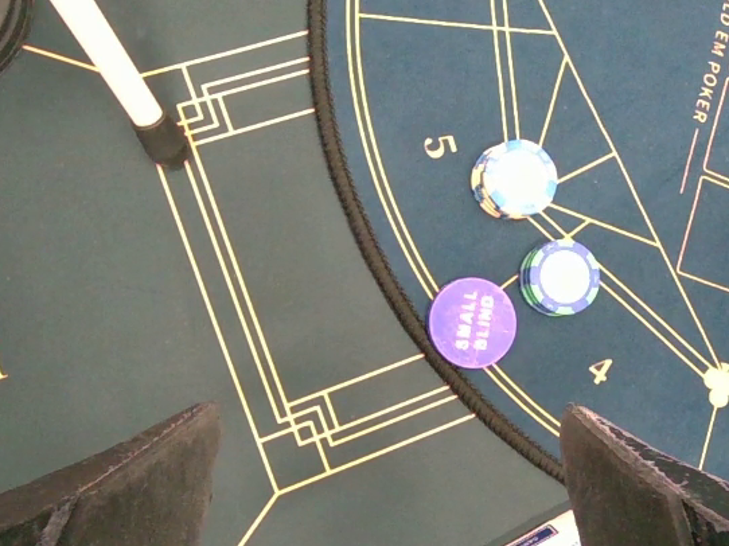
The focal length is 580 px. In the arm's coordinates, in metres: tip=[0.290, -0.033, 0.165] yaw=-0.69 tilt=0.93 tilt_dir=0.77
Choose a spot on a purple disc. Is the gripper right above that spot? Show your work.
Purple disc: at (472, 324)
Going straight down, the gripper lands at: (355, 391)
Offset right in the image ≈ 0.059 m
Offset up in the image ≈ 0.036 m
Image right, in the arm's axes = (cos(yaw), sin(yaw)) = (cos(-0.69), sin(-0.69)) = (0.771, -0.637)
Image up, in the arm's axes = (-sin(yaw), cos(yaw)) = (0.637, 0.771)
Move = offset right · image right + offset up · image up = 0.059 · (0.771, -0.637) + 0.036 · (0.637, 0.771) = (0.068, -0.010) m
New position = tip + move = (0.290, -0.033) + (0.068, -0.010) = (0.358, -0.043) m
Length of the move = √(0.068² + (-0.010)²) = 0.069 m
Lined up (within 0.02 m)? 0.069 ≥ 0.02, so no
